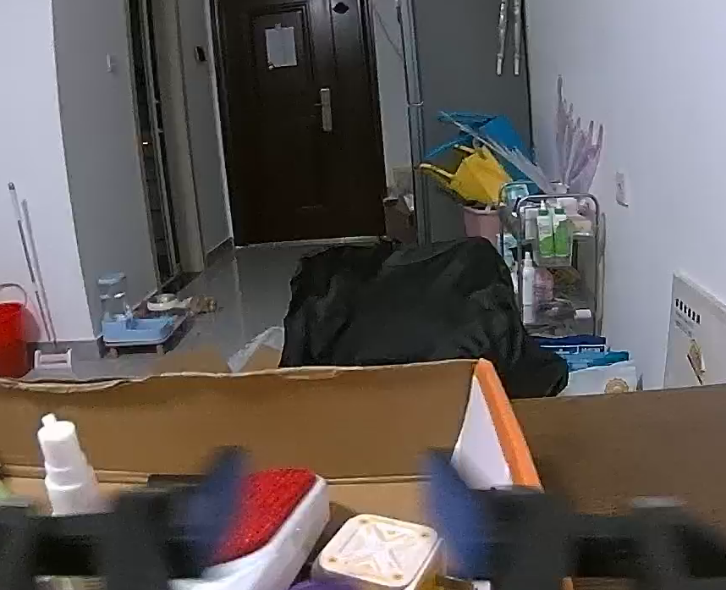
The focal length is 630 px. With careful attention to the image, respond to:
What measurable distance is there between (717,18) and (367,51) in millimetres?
3598

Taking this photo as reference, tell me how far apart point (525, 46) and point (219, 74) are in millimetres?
2531

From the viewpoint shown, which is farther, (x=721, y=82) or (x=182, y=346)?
(x=182, y=346)

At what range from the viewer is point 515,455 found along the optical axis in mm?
223

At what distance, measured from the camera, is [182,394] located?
12.82 inches

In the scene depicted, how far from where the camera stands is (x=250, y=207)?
459.1 centimetres

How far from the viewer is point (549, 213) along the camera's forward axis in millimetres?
1635

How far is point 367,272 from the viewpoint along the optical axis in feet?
4.59

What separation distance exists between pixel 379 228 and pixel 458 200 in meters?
2.01

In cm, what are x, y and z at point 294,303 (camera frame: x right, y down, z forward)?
(-14.4, 1.8, 131.4)

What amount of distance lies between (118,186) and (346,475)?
291.5cm

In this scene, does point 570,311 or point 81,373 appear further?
point 81,373

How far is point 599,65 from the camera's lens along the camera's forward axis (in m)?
1.64

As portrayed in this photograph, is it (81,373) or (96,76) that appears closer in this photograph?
(81,373)

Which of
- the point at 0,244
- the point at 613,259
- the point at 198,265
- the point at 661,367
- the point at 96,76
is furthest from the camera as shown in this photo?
the point at 198,265

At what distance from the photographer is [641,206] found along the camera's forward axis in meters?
1.42

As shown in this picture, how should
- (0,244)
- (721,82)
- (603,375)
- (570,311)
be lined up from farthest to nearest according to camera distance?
(0,244)
(570,311)
(603,375)
(721,82)

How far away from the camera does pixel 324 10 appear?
4.17 m

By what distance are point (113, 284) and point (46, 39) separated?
1.12m

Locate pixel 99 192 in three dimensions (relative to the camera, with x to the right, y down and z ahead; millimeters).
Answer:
(-1211, -479, 2710)

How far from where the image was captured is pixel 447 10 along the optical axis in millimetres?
2563

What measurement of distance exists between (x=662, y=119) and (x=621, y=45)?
31.5 centimetres

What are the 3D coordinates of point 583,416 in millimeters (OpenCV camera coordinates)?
(143, 78, 387)
